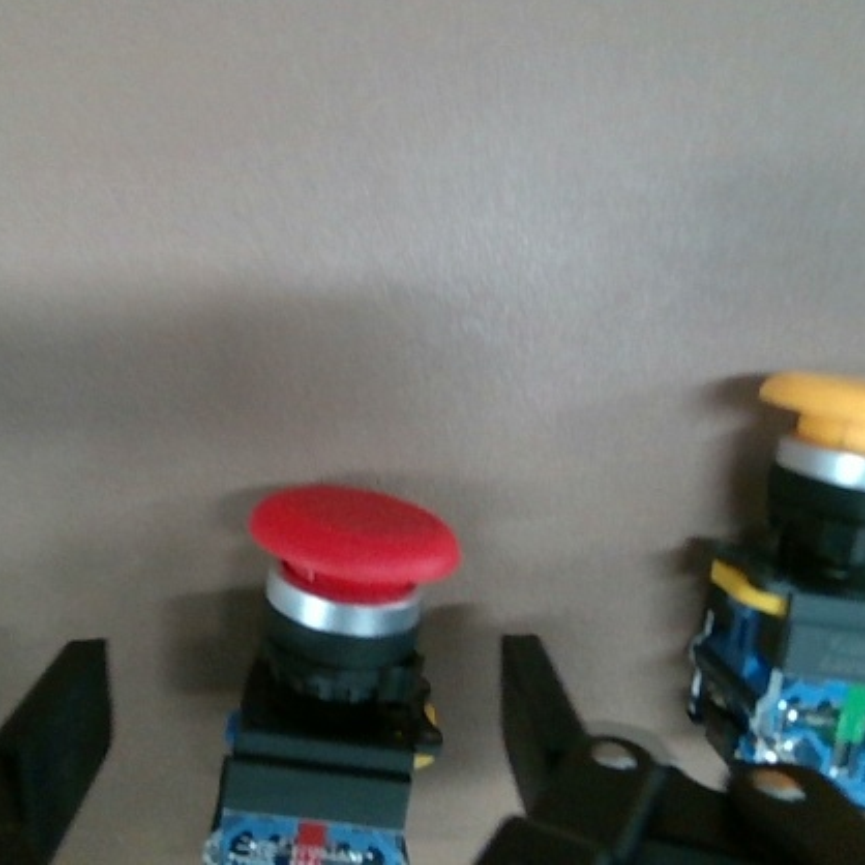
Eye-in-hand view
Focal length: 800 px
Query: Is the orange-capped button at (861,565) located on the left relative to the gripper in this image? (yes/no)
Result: No
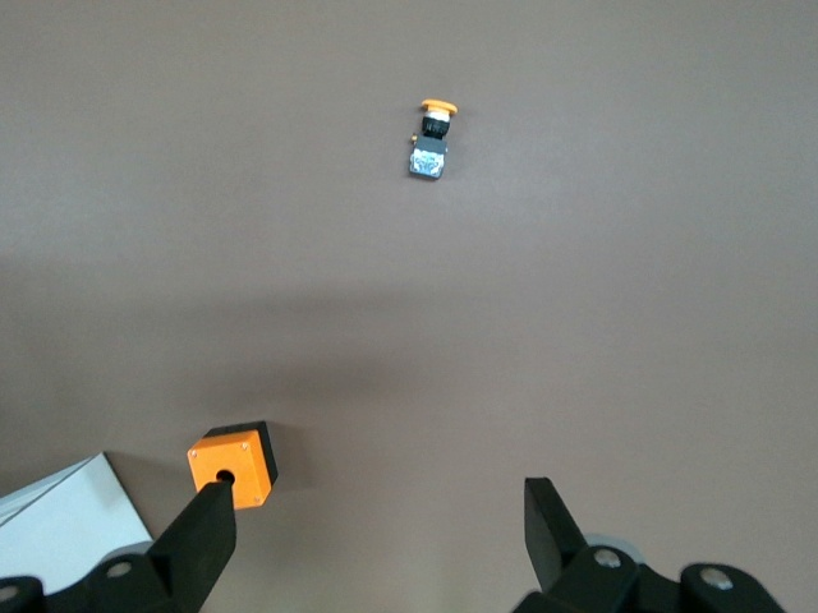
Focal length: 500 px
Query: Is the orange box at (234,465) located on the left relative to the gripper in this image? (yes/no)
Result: Yes
